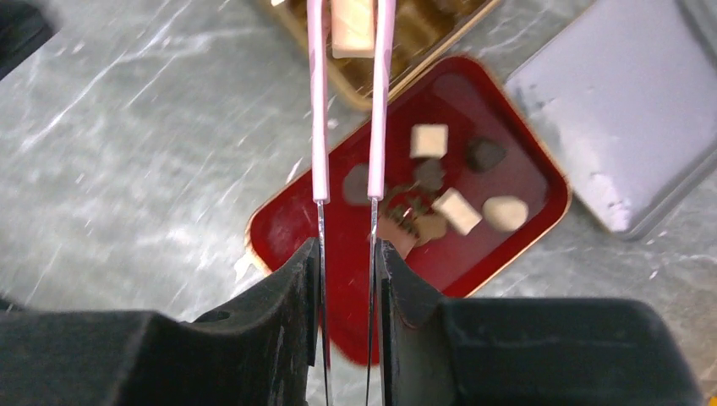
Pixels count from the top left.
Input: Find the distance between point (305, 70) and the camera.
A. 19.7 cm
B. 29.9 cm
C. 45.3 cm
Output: B
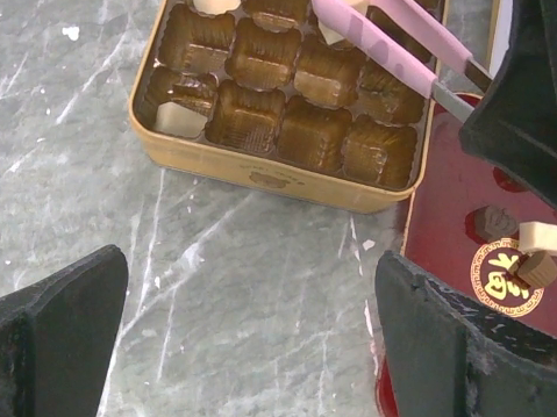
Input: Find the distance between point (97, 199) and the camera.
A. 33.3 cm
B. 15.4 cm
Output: A
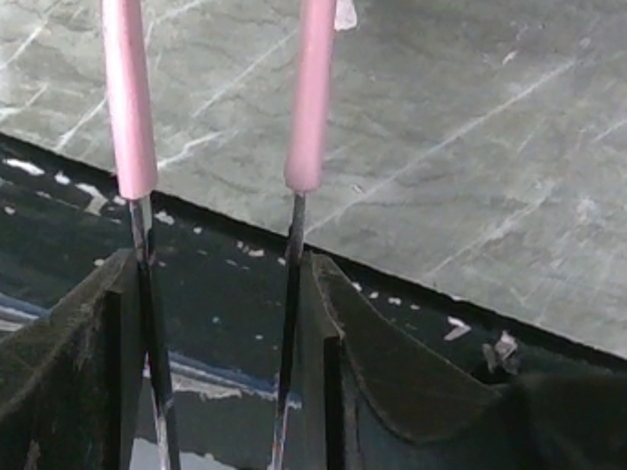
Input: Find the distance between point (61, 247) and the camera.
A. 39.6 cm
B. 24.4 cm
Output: B
